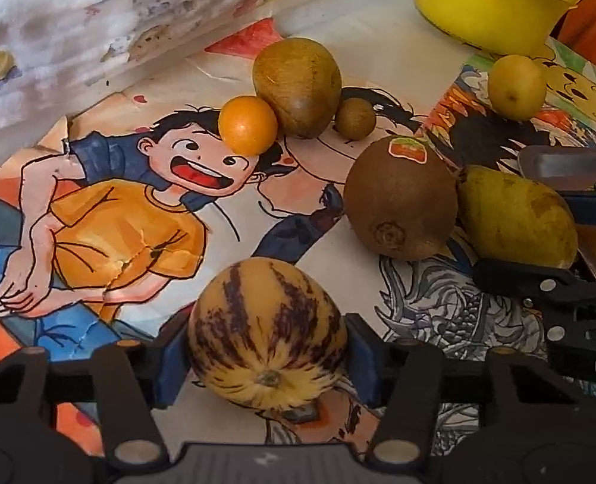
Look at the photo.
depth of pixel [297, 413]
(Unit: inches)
around 6.0 inches
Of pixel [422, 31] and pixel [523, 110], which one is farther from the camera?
pixel [422, 31]
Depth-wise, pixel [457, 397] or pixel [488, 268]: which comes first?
pixel [457, 397]
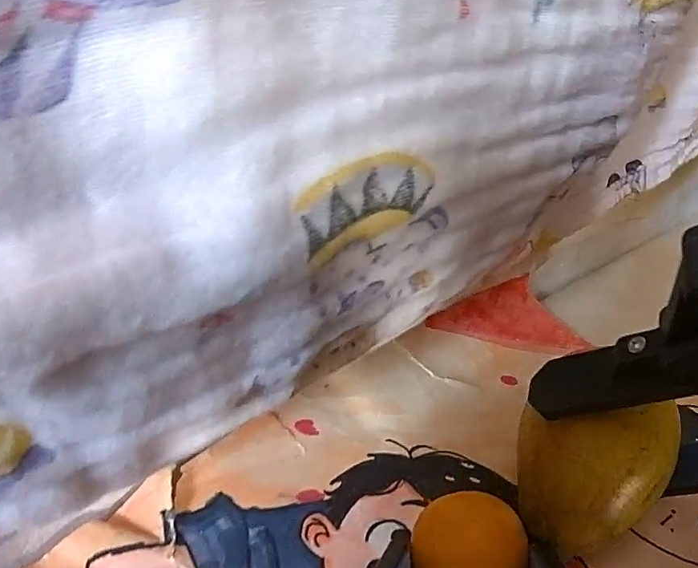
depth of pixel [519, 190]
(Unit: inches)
around 6.1 inches
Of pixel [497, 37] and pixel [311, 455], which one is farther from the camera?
pixel [311, 455]
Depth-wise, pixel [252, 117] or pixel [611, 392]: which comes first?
pixel [252, 117]
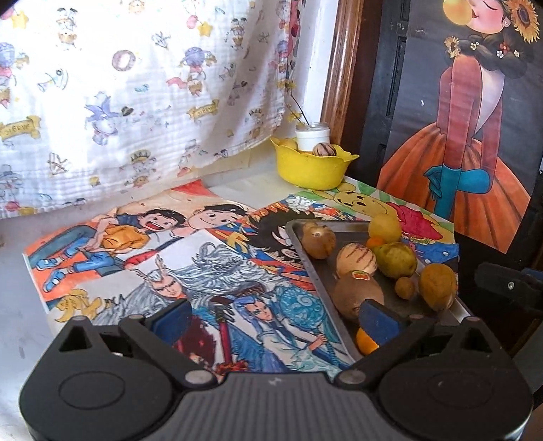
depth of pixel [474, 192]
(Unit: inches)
around 27.9 inches
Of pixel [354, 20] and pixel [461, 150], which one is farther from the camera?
pixel [461, 150]
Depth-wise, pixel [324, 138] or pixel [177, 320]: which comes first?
pixel [177, 320]
